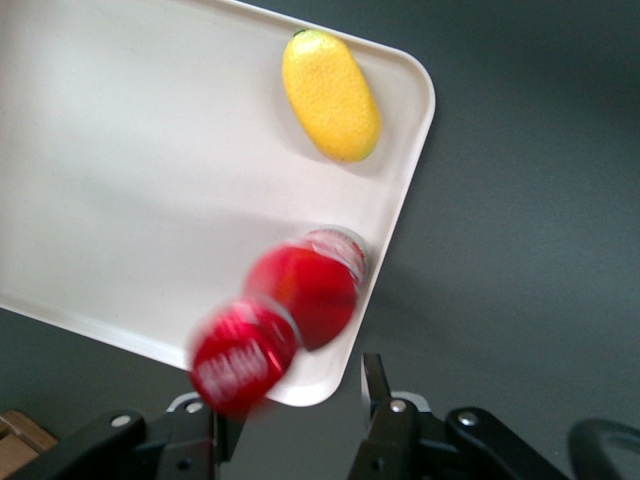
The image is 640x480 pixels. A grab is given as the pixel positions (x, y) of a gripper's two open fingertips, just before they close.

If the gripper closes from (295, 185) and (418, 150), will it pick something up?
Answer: No

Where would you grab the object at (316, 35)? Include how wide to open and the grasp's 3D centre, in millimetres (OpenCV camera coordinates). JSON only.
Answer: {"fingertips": [[285, 126], [379, 77]], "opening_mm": 68, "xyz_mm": [5, -91, 253]}

